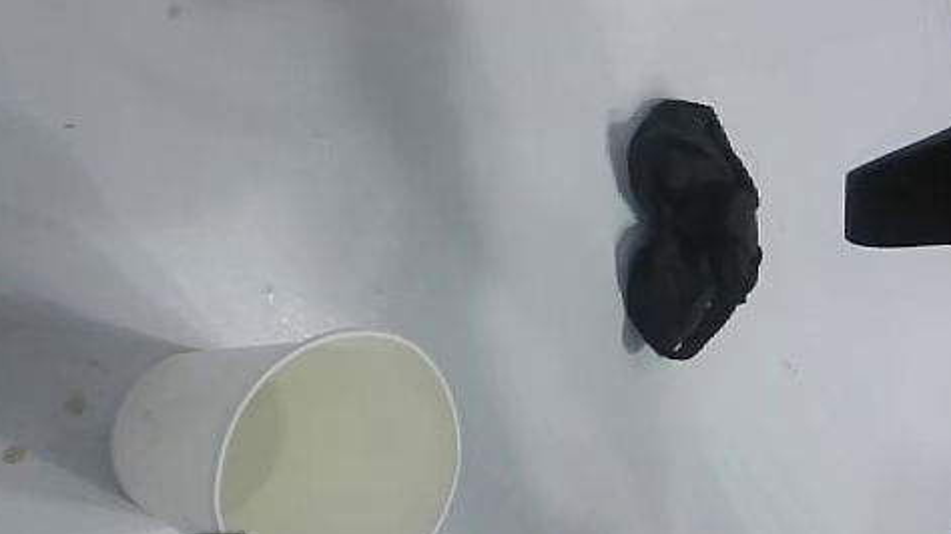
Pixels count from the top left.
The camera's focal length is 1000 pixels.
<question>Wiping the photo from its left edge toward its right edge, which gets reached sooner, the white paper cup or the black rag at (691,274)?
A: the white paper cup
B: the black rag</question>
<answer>A</answer>
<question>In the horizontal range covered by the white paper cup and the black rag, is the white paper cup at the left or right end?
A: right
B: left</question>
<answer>B</answer>
